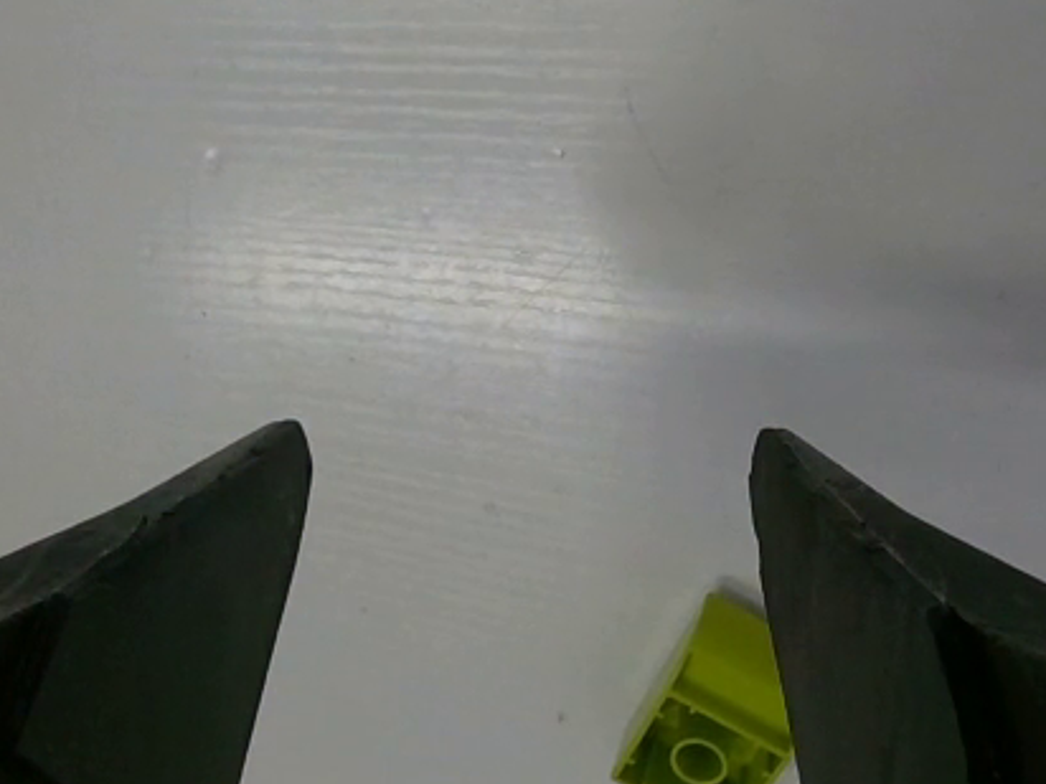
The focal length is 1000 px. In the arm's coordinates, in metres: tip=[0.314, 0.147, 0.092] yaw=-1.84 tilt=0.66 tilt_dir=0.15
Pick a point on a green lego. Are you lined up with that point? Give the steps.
Green lego: pixel (707, 749)
Spot straight below the gripper: (647, 311)
Offset right in the picture ≈ 0.020 m
Offset up in the picture ≈ -0.103 m
Picture right, in the arm's axes = (cos(yaw), sin(yaw)) = (cos(-1.84), sin(-1.84)) = (-0.266, -0.964)
Picture up, in the arm's axes = (-sin(yaw), cos(yaw)) = (0.964, -0.266)
Move = offset right × picture right + offset up × picture up = 0.020 × (-0.266, -0.964) + (-0.103) × (0.964, -0.266) = (-0.105, 0.008) m
Target = tip + move = (0.314, 0.147) + (-0.105, 0.008) = (0.209, 0.155) m
Distance to move = √((-0.105)² + 0.008²) = 0.105 m
Lined up (within 0.02 m)? 0.105 ≥ 0.02, so no
